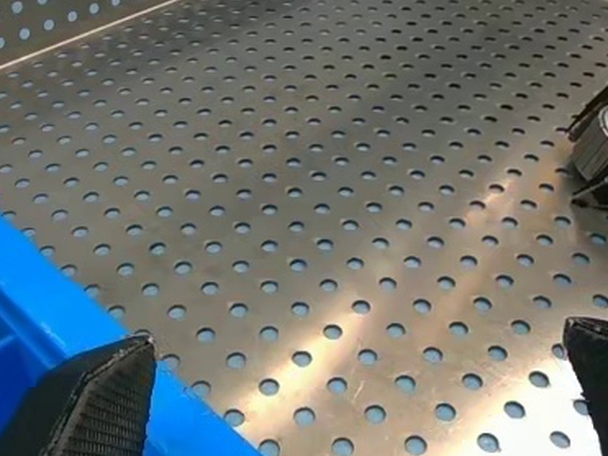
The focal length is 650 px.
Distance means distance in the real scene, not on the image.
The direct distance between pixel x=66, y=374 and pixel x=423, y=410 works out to 13.6 cm.
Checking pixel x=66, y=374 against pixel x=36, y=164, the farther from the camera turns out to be pixel x=36, y=164.
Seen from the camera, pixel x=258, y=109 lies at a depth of 32.5 cm.
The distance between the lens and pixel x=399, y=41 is 37.9 cm.
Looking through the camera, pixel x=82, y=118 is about 32.2 cm away.
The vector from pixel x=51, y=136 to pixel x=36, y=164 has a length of 2.3 cm.
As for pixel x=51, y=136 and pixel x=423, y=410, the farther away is pixel x=51, y=136.
